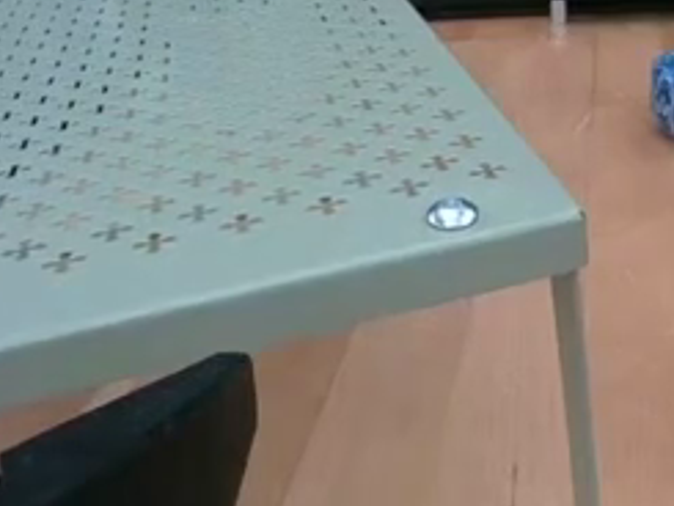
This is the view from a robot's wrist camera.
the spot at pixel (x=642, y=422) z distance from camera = 0.304 meters
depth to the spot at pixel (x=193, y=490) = 0.095 meters
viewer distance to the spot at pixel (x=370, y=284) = 0.157 meters
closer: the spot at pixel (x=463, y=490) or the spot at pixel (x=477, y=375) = the spot at pixel (x=463, y=490)
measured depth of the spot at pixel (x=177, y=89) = 0.250 meters
